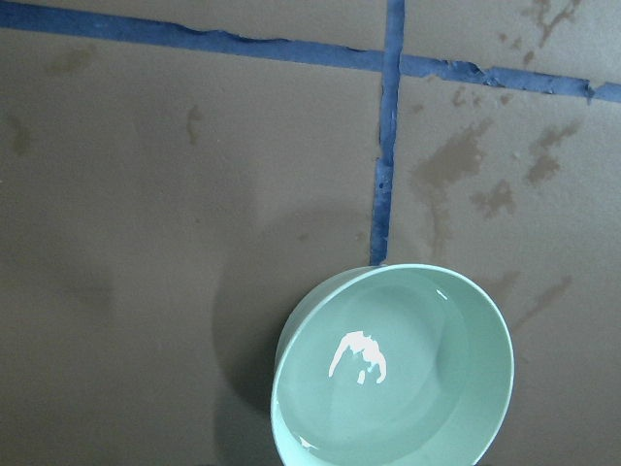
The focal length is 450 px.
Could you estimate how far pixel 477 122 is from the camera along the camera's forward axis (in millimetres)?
241

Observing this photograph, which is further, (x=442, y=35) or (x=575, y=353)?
(x=575, y=353)

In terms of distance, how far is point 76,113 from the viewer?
18.7 centimetres

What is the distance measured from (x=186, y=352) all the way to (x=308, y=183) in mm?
100

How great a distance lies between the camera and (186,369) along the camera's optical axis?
21.8 centimetres

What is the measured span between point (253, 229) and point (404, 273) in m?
0.074

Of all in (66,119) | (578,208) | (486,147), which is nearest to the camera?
(66,119)

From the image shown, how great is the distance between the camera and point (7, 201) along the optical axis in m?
0.186

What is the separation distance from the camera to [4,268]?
7.45 inches

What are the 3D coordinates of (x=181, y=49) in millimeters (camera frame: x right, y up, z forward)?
(-56, 81, 195)

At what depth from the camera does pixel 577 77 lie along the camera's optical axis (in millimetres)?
255

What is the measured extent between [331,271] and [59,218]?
0.415 feet

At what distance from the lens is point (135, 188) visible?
0.652ft

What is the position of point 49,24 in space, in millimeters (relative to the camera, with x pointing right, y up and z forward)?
(-105, 84, 179)

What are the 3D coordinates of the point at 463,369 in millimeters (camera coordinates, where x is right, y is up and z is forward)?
(80, -70, 237)

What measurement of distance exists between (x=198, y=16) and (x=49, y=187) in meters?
0.096

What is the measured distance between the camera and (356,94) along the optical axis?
22.0 cm

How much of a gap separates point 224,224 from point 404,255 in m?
0.097

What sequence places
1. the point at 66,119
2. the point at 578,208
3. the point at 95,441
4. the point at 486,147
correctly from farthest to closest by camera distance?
the point at 578,208 > the point at 486,147 > the point at 95,441 > the point at 66,119

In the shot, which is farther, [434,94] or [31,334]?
[434,94]

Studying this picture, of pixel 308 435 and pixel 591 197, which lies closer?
pixel 308 435

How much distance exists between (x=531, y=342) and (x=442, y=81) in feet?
0.542

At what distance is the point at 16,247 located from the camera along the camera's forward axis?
0.189 meters
